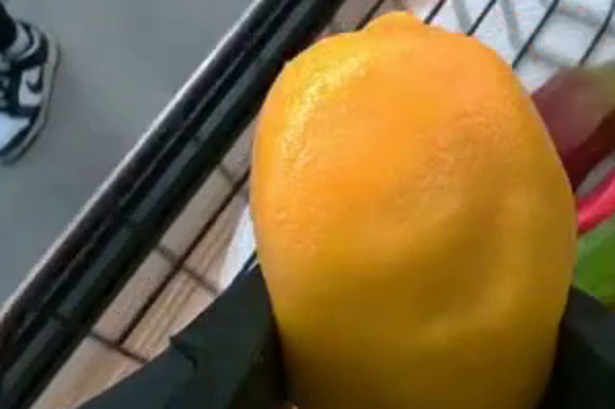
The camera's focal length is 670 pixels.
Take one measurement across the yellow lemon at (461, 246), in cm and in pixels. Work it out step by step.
True size: about 4.0 cm
Edges: (270, 292), (574, 220)
Apparent size = sqrt((574 - 270)^2 + (292 - 220)^2) = 312 px
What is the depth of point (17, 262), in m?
1.28
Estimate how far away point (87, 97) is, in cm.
140.2
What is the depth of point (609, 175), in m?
0.25
